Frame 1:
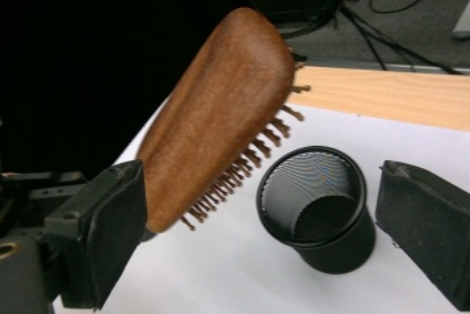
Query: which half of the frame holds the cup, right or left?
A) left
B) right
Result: B
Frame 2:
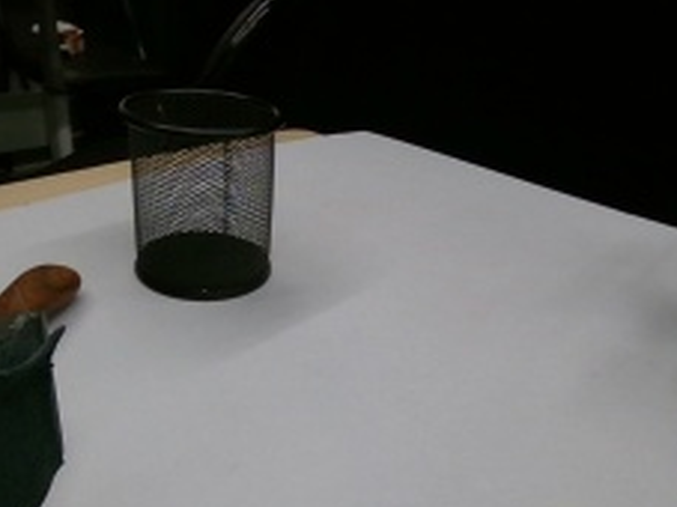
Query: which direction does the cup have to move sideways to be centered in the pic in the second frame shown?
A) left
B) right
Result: B
